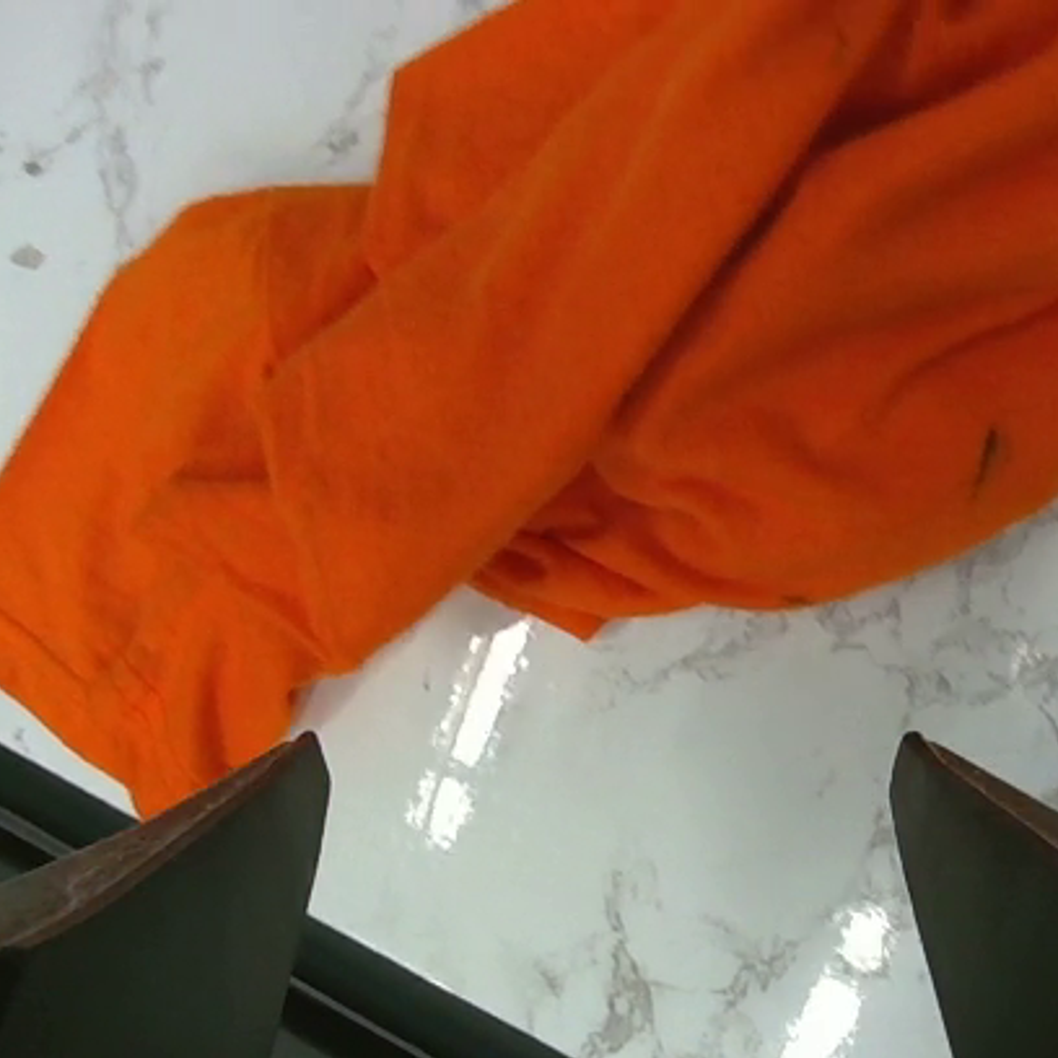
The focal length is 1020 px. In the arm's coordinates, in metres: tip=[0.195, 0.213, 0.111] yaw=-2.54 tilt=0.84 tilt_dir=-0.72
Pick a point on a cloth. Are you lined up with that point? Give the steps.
Cloth: at (745, 304)
Going straight down, the gripper lands at: (718, 685)
Gap right in the picture ≈ 0.015 m
Gap up in the picture ≈ 0.075 m
Picture right, in the arm's axes = (cos(yaw), sin(yaw)) = (cos(-2.54), sin(-2.54)) = (-0.824, -0.566)
Picture up, in the arm's axes = (-sin(yaw), cos(yaw)) = (0.566, -0.824)
Move = gap right × picture right + gap up × picture up = 0.015 × (-0.824, -0.566) + 0.075 × (0.566, -0.824) = (0.030, -0.070) m
New position = tip + move = (0.195, 0.213) + (0.030, -0.070) = (0.225, 0.143) m
Length of the move = √(0.030² + (-0.070)²) = 0.076 m
Lined up (within 0.02 m)? 0.076 ≥ 0.02, so no
